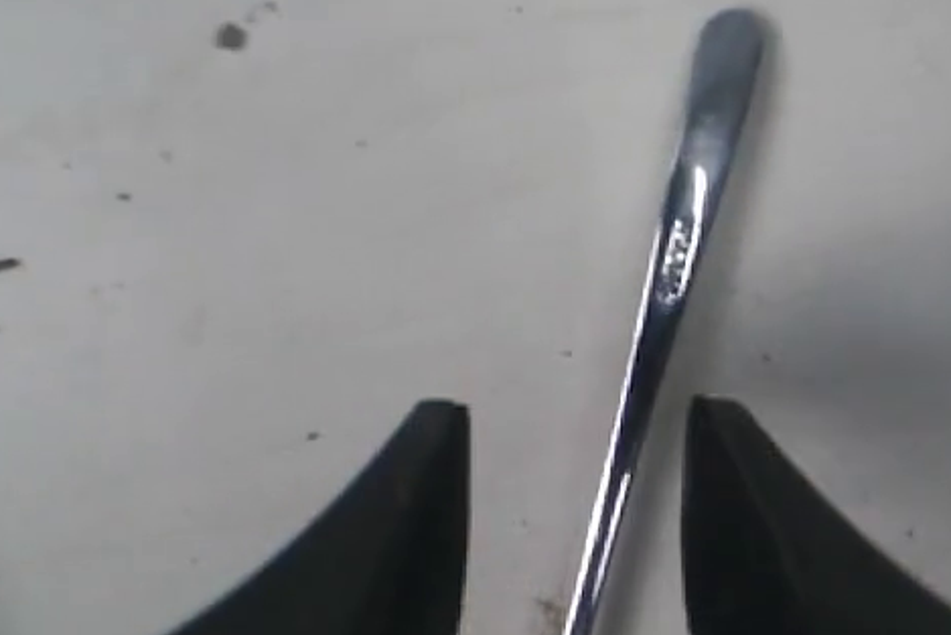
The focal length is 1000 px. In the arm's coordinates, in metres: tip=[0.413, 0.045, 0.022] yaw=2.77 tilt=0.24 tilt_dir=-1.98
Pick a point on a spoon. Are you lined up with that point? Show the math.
Spoon: pixel (730, 49)
Spot straight below the gripper: (574, 369)
Gap right in the picture ≈ 0.023 m
Gap up in the picture ≈ 0.052 m
Picture right, in the arm's axes = (cos(yaw), sin(yaw)) = (cos(2.77), sin(2.77)) = (-0.932, 0.363)
Picture up, in the arm's axes = (-sin(yaw), cos(yaw)) = (-0.363, -0.932)
Move = gap right × picture right + gap up × picture up = 0.023 × (-0.932, 0.363) + 0.052 × (-0.363, -0.932) = (-0.040, -0.040) m
New position = tip + move = (0.413, 0.045) + (-0.040, -0.040) = (0.373, 0.005) m
Length of the move = √((-0.040)² + (-0.040)²) = 0.057 m
Lined up (within 0.02 m)? 0.057 ≥ 0.02, so no
